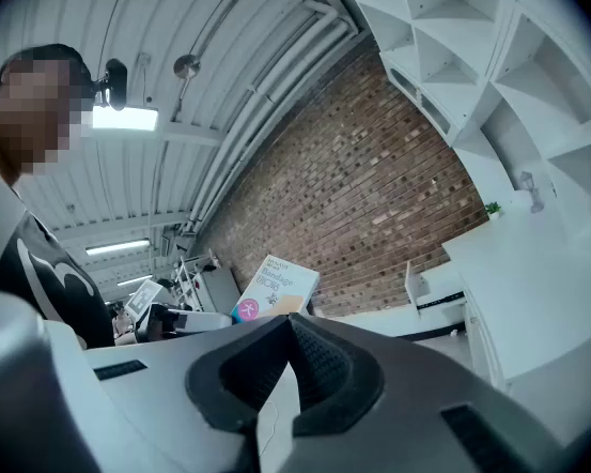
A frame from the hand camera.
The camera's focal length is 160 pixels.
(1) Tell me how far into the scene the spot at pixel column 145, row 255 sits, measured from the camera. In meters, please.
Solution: About 3.656 meters
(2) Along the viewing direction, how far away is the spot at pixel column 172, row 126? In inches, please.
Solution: About 50.7 inches
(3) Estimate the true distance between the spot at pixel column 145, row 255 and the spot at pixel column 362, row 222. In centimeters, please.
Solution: About 549.1 centimeters
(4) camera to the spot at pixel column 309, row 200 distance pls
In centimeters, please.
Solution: About 158.4 centimeters
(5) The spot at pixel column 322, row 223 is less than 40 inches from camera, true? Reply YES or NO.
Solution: NO
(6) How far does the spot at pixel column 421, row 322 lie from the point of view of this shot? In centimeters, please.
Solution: About 104.2 centimeters
